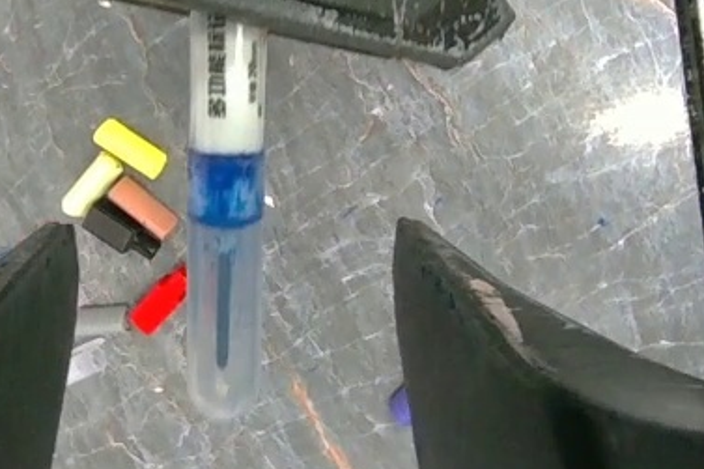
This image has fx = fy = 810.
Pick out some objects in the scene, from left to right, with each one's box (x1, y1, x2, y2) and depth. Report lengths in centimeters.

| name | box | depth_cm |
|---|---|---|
| yellow block | [62, 153, 123, 219] | 34.5 |
| yellow block | [93, 118, 166, 179] | 33.9 |
| red block | [129, 263, 187, 334] | 34.5 |
| blue plastic piece | [189, 151, 263, 230] | 12.0 |

